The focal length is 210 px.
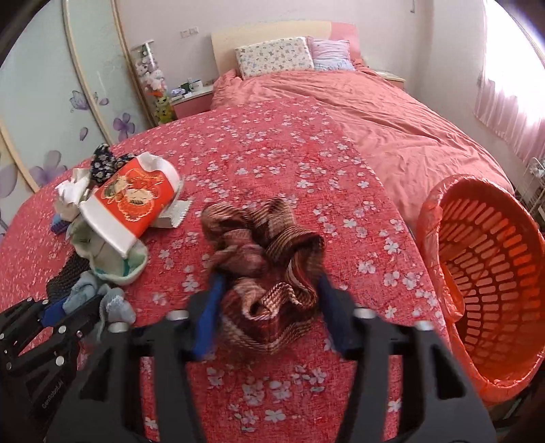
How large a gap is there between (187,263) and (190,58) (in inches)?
86.16

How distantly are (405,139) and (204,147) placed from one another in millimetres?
782

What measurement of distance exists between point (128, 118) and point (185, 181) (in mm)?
1918

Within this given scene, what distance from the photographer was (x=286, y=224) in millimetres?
117

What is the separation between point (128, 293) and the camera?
129 millimetres

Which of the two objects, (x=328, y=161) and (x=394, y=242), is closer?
(x=394, y=242)

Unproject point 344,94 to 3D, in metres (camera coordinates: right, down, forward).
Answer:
(0.438, -0.769, 1.041)

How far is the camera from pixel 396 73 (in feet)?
5.61

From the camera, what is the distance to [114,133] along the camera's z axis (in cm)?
121.9

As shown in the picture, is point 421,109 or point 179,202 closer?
point 179,202

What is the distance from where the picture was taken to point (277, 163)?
20.5cm

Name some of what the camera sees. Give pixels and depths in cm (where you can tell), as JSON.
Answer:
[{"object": "red bedspread", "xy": [272, 153], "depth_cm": 21.9}, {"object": "orange basket", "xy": [491, 290]}, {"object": "brown striped scrunchie", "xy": [262, 258], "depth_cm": 10.8}]

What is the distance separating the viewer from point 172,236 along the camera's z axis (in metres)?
0.16

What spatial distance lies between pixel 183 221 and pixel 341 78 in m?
1.67

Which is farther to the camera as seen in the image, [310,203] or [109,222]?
[310,203]

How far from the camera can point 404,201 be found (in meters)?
0.46

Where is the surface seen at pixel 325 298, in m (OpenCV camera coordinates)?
(0.025, 0.035, 0.090)

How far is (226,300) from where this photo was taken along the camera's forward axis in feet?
0.31
